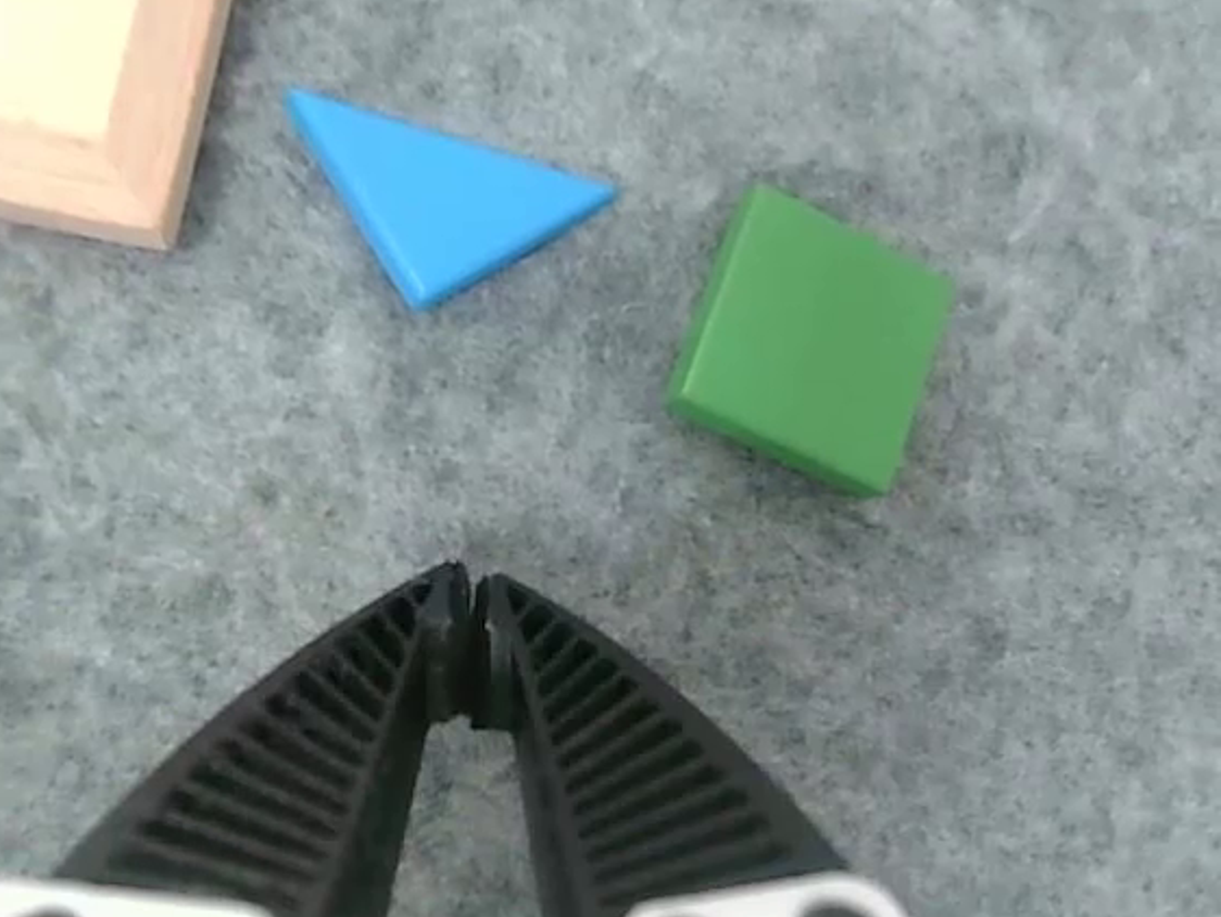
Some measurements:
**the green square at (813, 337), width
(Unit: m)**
0.036

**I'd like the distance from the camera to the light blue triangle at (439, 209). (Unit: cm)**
13.5

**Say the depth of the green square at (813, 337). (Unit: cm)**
14.3

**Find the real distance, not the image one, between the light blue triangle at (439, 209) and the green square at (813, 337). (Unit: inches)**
2.2

